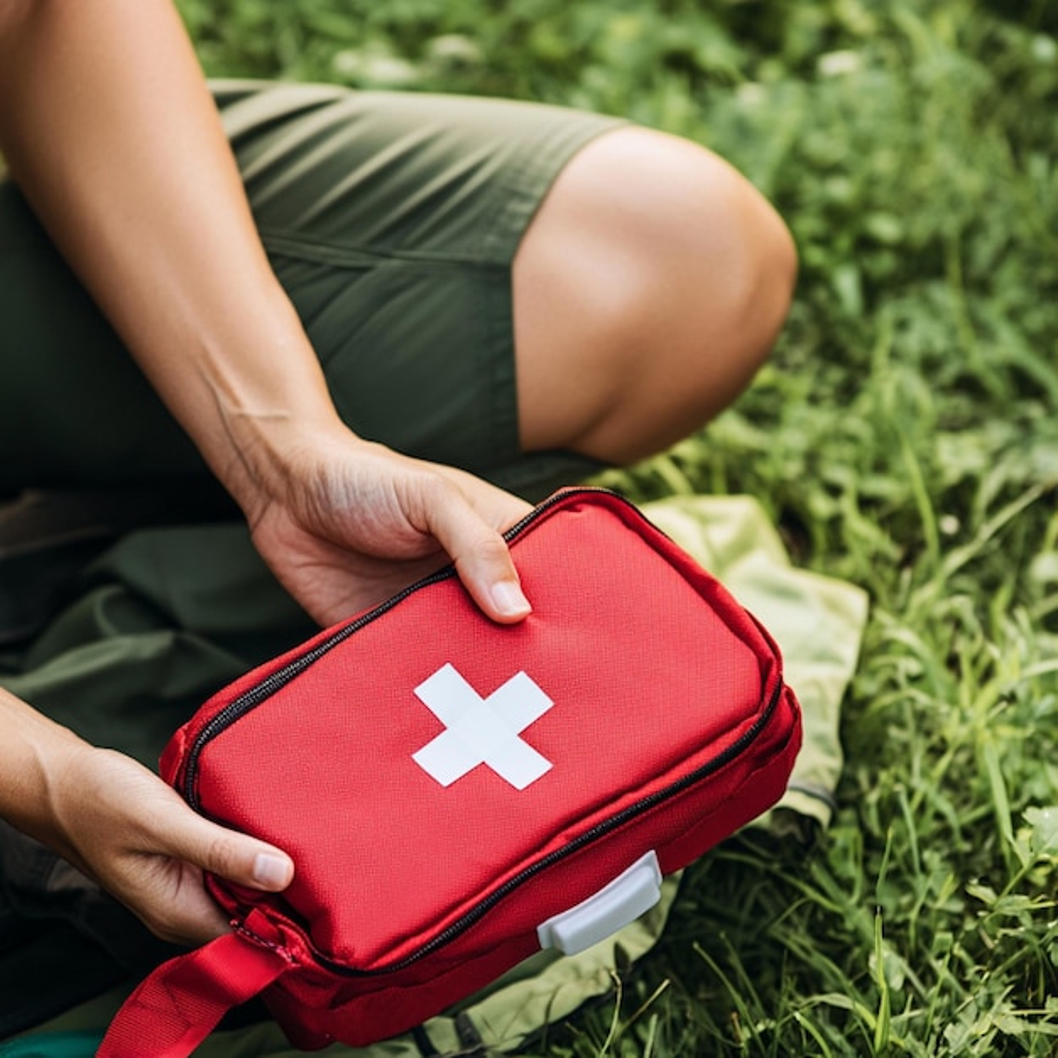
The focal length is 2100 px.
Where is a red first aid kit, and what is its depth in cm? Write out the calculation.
Position in the image: (470, 783)
Endpoints: (100, 1052), (744, 610)
Size in pixels = sqrt((744 - 100)**2 + (1052 - 610)**2) = 781 px
Actual size ~ 26.0 cm
Depth = focal length * actual size / size in pixels = 2100 * 26.0 / 781 = 69.9 cm
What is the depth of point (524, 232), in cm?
84.2
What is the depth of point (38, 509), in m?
0.918
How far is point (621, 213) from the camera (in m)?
0.848
